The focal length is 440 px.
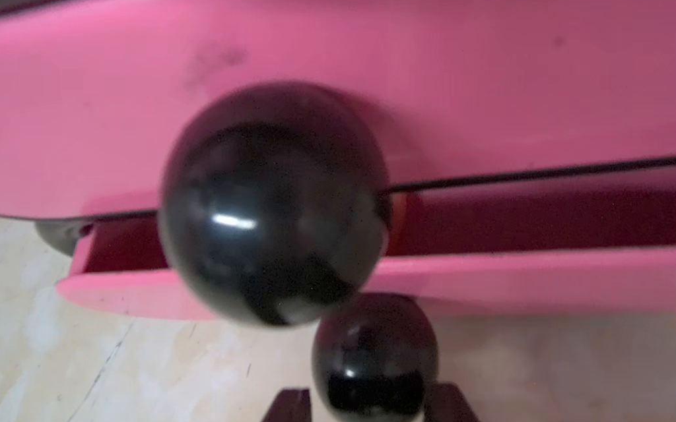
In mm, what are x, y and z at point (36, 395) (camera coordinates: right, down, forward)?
(-112, 63, 178)

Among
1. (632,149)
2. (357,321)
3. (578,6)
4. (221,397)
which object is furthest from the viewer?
(221,397)

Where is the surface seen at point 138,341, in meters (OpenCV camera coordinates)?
(-0.073, 0.044, 0.173)

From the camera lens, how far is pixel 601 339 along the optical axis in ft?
0.413

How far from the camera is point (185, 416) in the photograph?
15.7 centimetres

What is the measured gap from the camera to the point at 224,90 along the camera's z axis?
6.1 cm

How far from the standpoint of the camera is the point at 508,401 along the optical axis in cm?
12.8

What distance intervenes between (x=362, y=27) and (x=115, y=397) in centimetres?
16.3

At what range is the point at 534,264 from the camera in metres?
0.083

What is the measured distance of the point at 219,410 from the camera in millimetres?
154

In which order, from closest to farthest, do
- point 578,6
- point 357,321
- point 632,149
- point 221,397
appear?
point 578,6
point 632,149
point 357,321
point 221,397

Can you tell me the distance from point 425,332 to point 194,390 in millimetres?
97

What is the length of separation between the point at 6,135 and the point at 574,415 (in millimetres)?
141

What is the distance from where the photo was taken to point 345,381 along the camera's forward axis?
9.5cm

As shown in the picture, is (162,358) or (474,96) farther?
(162,358)

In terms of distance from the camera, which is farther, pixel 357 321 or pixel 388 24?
pixel 357 321

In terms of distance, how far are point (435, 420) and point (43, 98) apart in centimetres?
8.3

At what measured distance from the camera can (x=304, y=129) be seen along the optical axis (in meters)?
0.054

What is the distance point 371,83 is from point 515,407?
0.346 ft

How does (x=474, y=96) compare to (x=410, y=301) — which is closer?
(x=474, y=96)

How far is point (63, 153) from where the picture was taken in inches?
2.96

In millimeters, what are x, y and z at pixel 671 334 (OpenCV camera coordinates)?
(92, 31, 121)

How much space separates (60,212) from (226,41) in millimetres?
66
